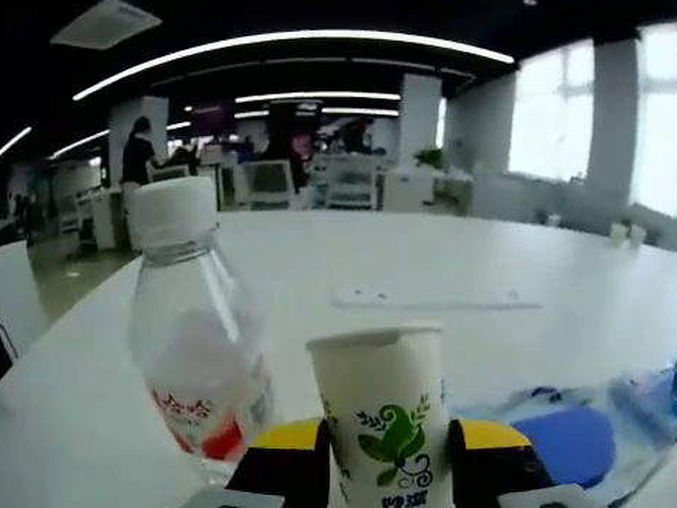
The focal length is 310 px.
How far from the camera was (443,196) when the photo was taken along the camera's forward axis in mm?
3509

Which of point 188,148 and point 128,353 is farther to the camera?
point 188,148

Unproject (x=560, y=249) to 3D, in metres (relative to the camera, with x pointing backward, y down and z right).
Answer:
(-0.651, -0.028, 0.573)

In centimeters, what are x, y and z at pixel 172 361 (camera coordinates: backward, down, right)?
(-9.3, 3.5, -6.0)

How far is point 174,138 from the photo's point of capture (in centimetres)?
492.2

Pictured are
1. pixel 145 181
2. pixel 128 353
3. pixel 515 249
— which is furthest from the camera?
pixel 145 181

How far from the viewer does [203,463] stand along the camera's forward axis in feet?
0.36

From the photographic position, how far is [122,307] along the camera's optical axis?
0.37m

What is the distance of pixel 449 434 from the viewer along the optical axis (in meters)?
0.09

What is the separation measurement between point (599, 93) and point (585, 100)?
241 millimetres

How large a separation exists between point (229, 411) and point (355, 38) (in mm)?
4958

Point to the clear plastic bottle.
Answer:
(194, 332)

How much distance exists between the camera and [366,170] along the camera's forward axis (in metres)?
2.94

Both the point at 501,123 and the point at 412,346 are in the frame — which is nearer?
the point at 412,346

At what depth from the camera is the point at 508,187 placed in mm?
1841

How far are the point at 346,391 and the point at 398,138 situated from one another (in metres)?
5.64

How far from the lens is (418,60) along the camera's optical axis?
426.6cm

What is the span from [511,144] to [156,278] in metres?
4.64
